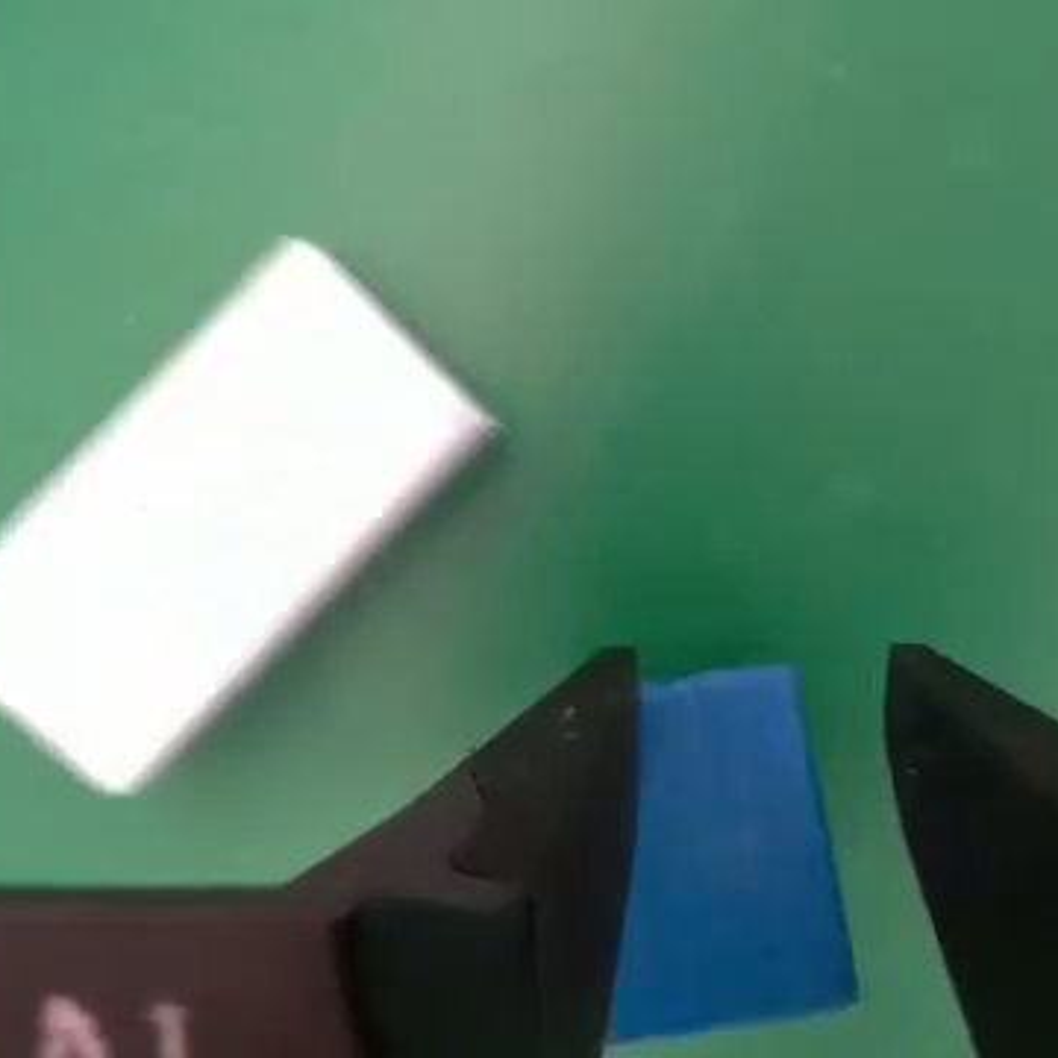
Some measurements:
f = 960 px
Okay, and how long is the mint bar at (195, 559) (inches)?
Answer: 2.3 inches
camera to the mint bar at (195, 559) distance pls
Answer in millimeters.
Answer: 101 millimeters
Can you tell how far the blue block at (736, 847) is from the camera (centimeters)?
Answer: 10.0 centimeters
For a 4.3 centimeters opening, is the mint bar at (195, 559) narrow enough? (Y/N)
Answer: Y
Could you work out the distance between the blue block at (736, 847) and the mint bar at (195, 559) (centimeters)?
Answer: 6.5 centimeters
